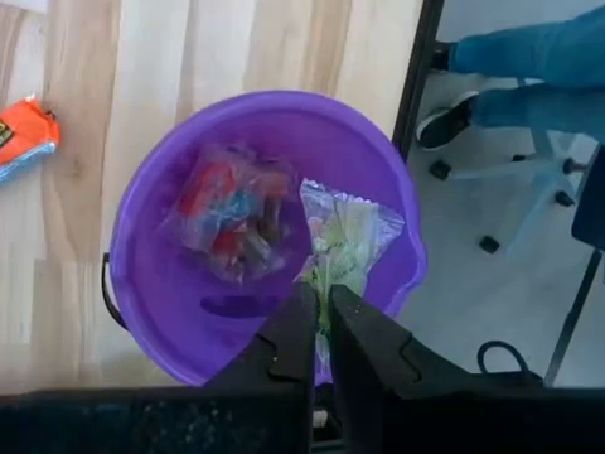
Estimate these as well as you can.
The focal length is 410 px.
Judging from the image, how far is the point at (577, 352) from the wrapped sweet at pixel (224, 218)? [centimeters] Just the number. 227.6
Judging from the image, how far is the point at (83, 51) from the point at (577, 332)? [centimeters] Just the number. 229.0
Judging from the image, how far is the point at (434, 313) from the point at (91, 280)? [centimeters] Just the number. 146.7
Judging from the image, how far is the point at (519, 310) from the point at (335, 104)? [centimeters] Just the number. 185.0
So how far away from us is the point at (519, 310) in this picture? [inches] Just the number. 69.3
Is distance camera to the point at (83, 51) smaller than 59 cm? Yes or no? Yes
